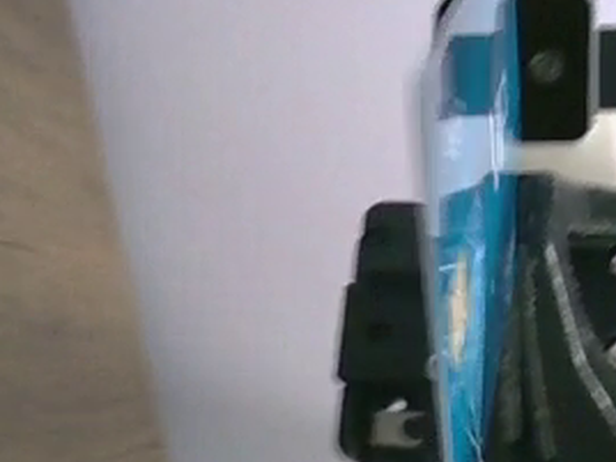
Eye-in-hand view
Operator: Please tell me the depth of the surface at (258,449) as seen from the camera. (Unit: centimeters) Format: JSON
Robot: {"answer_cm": 77.3}
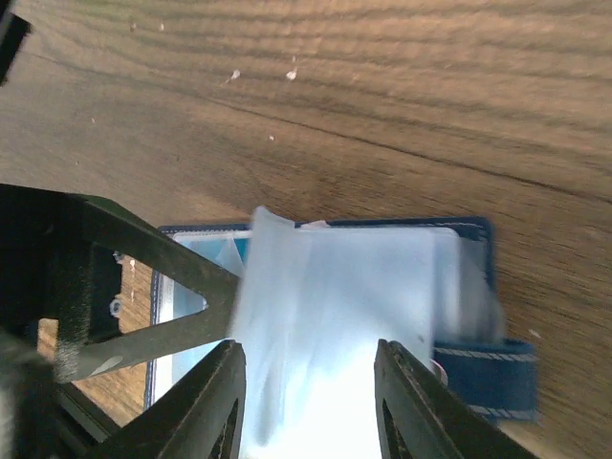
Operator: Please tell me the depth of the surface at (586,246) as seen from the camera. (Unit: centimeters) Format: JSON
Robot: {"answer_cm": 11.7}
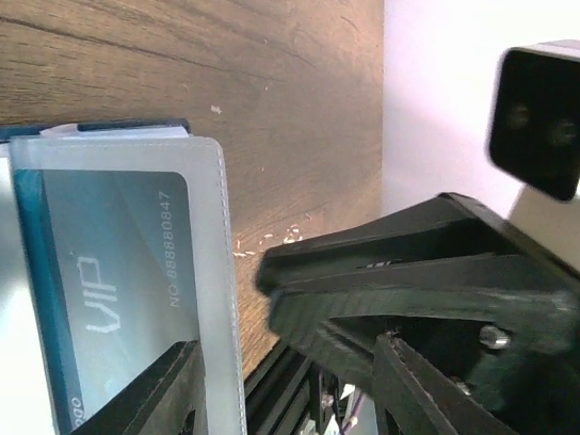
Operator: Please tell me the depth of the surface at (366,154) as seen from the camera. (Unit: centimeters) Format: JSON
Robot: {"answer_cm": 53.6}
